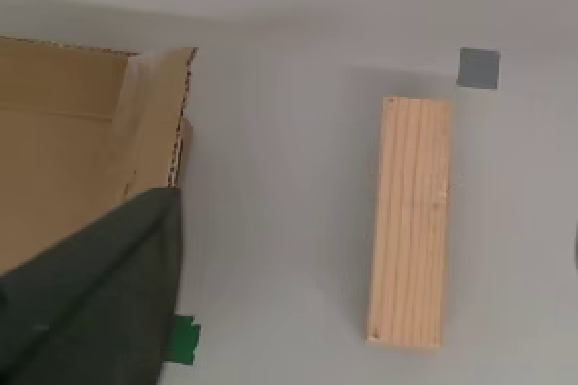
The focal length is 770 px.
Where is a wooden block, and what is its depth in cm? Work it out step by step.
Position in the image: (413, 192)
Edge pixels: (403, 347), (418, 99)
Span in the image = sqrt((418 - 403)^2 + (347 - 99)^2) = 248 px
Physical span: about 12.4 cm
Distance from the camera = focal length * physical span / span in the image = 770 * 12.4 / 248 = 38.5 cm
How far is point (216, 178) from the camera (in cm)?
46.1
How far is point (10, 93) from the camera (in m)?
0.46
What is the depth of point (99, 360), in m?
0.07
